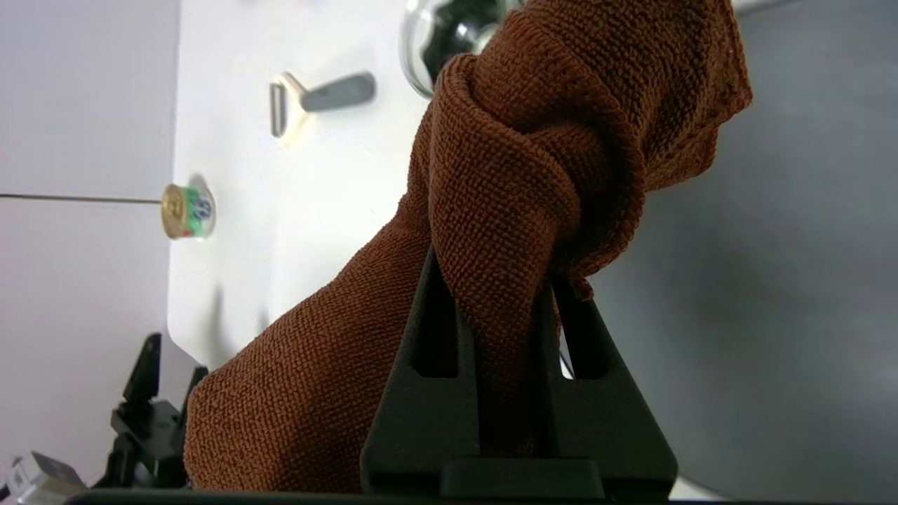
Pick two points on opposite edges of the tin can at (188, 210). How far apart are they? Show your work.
Physical size ~ 7.1 cm
Edges: (188, 186), (188, 237)
Apparent size = 237 - 186 = 51 px
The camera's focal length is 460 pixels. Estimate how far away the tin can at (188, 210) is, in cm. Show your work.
Distance = focal length * physical size / apparent size = 460 * 7.1 / 51 = 64.0 cm
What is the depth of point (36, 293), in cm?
69.6
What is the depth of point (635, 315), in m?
0.253
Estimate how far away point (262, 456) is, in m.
0.109
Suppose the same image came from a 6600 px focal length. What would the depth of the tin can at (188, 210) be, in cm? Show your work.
Distance = focal length * physical size / apparent size = 6600 * 7.1 / 51 = 918.8 cm
